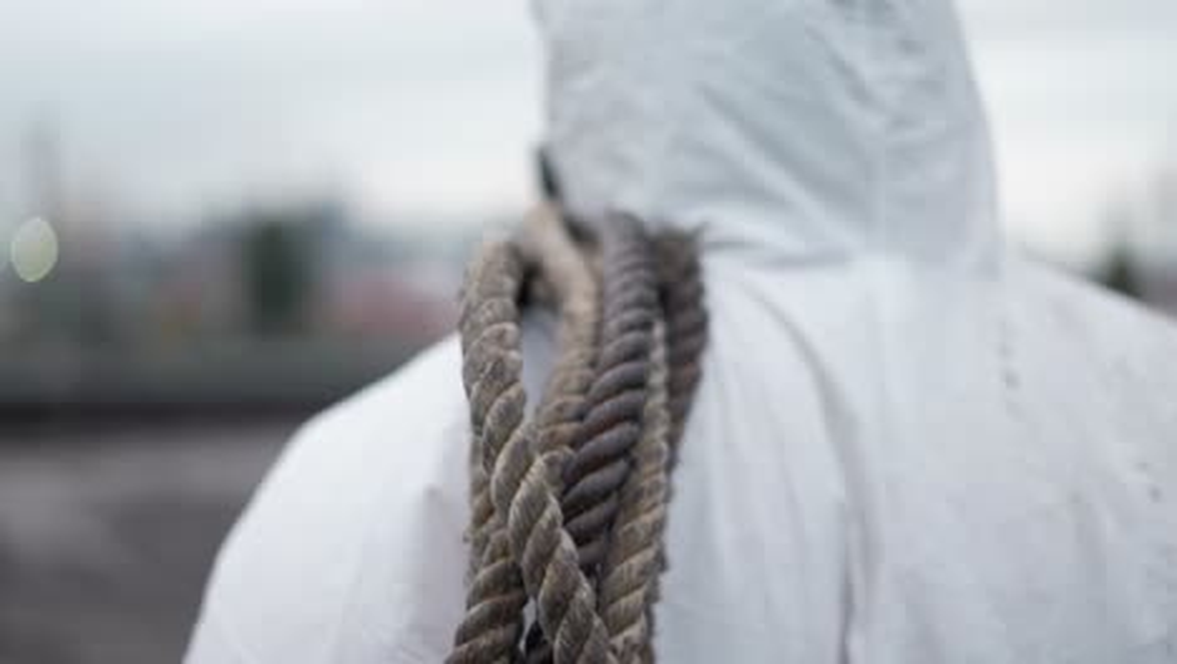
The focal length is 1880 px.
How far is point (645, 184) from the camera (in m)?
1.22
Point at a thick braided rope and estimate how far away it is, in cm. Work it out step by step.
Location: (612, 391)
Edges: (587, 572), (637, 222)
Apparent span = sqrt((637 - 587)**2 + (572 - 222)**2) = 354 px
Real span ~ 20.0 cm
Distance from the camera = focal length * real span / apparent span = 1880 * 20.0 / 354 = 106.2 cm
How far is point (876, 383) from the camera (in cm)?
116.3
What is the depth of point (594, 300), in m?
1.15
